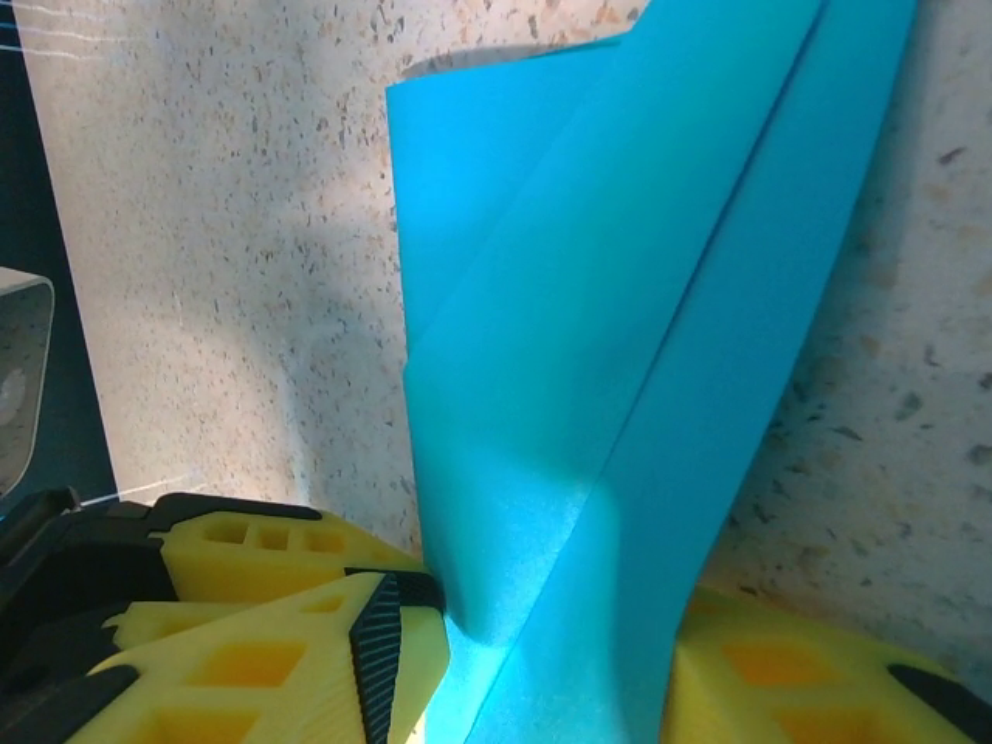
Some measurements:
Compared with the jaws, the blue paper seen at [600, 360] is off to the right.
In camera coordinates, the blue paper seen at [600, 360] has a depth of 4 inches.
